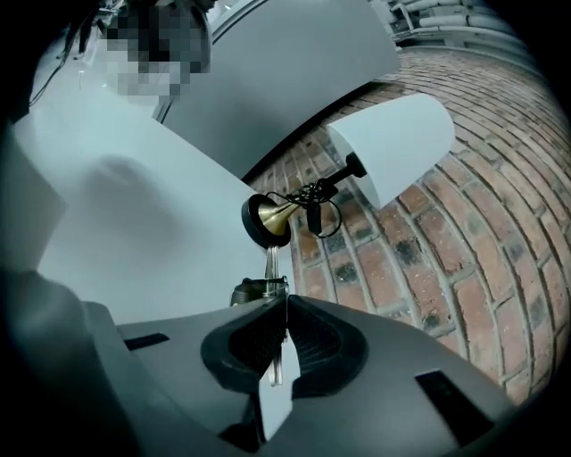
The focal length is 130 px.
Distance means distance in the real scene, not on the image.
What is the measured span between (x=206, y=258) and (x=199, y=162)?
0.192 m

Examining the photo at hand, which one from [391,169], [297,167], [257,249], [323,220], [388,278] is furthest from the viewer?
[297,167]

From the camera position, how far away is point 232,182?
0.278 metres

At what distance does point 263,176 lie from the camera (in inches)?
27.41

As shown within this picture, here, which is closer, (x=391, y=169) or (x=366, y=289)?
(x=391, y=169)

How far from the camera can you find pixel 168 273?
0.119m

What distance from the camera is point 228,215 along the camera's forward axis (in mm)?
231

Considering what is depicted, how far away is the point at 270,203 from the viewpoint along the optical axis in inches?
12.22

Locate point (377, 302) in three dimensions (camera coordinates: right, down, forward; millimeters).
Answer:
(143, 115, 171)

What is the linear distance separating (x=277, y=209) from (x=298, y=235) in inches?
4.11

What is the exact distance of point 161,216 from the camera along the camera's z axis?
5.39 inches

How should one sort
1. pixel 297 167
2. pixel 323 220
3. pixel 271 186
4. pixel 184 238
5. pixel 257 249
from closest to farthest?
pixel 184 238
pixel 257 249
pixel 323 220
pixel 297 167
pixel 271 186

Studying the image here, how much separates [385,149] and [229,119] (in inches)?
23.88

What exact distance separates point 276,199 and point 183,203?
1.161 feet

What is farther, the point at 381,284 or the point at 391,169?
the point at 381,284

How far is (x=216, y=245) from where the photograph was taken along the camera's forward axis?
0.187 metres

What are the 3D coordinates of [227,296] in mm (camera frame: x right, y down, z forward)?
(-80, 93, 164)

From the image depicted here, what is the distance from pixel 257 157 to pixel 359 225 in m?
0.578

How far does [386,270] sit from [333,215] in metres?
0.162

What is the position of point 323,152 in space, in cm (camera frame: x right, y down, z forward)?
(13.2, -27.3, 43.3)

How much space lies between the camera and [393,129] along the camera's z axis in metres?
0.118

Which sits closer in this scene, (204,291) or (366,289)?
(204,291)

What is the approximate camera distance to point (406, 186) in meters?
0.150
